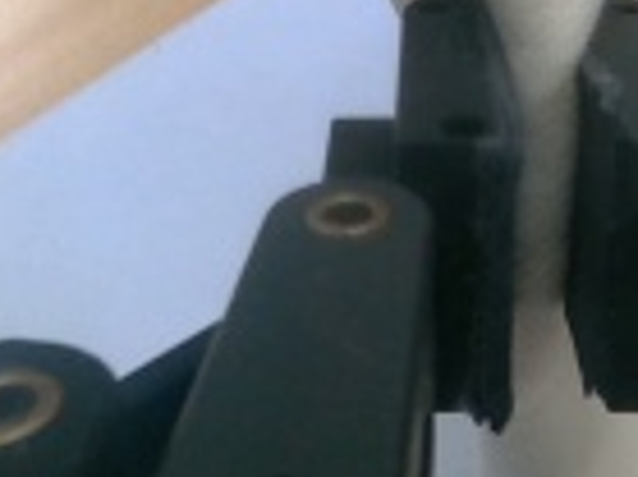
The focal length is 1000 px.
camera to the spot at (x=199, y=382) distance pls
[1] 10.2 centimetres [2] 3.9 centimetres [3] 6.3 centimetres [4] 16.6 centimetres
3
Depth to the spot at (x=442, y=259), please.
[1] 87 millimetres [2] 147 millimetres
1
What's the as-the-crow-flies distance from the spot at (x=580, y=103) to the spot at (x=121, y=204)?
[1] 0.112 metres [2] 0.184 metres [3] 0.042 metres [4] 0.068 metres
2
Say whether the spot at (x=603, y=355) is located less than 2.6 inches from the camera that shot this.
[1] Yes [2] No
2
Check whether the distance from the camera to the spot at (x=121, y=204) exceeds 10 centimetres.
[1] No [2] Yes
2
